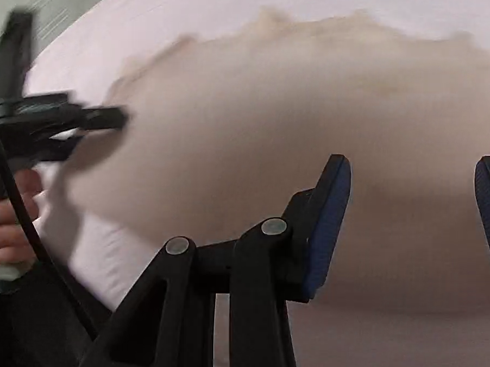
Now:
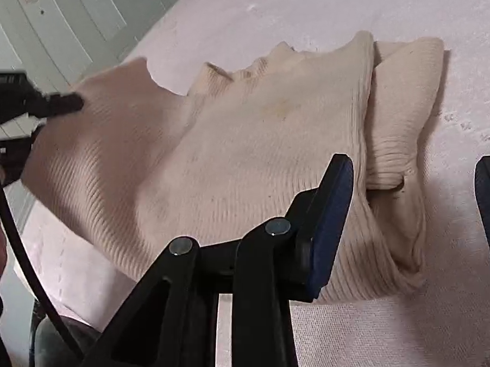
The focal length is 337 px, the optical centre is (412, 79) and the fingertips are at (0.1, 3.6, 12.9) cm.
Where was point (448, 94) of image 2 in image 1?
out of view
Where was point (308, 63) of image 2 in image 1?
[399, 44]
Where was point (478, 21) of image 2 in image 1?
out of view
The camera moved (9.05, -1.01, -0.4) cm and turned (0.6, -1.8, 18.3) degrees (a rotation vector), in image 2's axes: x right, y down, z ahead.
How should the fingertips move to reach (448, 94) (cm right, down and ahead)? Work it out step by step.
In image 1: out of view, so can't triangulate
Depth ≈ 23.9 cm
Right of the camera = (x - centre x) · depth / focal length = (448 - 412) · 23.9 / 337 = 2.6 cm
Down from the camera = (y - centre y) · depth / focal length = (94 - 79) · 23.9 / 337 = 1.1 cm
From the fingertips = (right, down, depth) - fingertips = (2.6, 1.1, 23.9) - (0.1, 3.6, 12.9) = (2.5, -2.5, 11.0) cm
Between the fingers? no
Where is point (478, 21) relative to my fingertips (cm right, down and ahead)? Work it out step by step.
In image 1: out of view, so can't triangulate
Depth ≈ 30.3 cm
Right of the camera ≈ 6.1 cm
Down from the camera ≈ -5.3 cm
From the fingertips = (right, down, depth) - fingertips = (6.1, -5.3, 30.3) - (0.1, 3.6, 12.9) = (6.0, -8.9, 17.4) cm
Between the fingers? no
